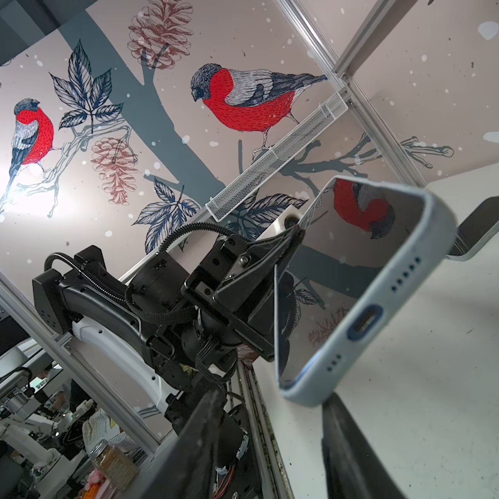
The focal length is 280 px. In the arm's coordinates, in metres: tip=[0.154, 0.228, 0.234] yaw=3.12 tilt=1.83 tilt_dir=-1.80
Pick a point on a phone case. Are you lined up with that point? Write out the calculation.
Phone case: at (390, 294)
Where the gripper would land if lowered vertically: below the picture
Gap right in the picture ~ 0.050 m
Gap up in the picture ~ -0.017 m, after correcting for the viewing angle (in raw pixels, the point is above the landing spot)
Picture right, in the arm's axes = (cos(yaw), sin(yaw)) = (cos(3.12), sin(3.12)) = (-1.000, 0.022)
Picture up, in the arm's axes = (-sin(yaw), cos(yaw)) = (-0.022, -1.000)
Move = gap right * picture right + gap up * picture up = 0.050 * (-1.000, 0.022) + (-0.017) * (-0.022, -1.000) = (-0.050, 0.018) m
Target = tip + move = (0.154, 0.228) + (-0.050, 0.018) = (0.104, 0.246) m
Distance to move = sqrt((-0.050)**2 + 0.018**2) = 0.053 m
Lined up (within 0.02 m)? 0.053 >= 0.02, so no
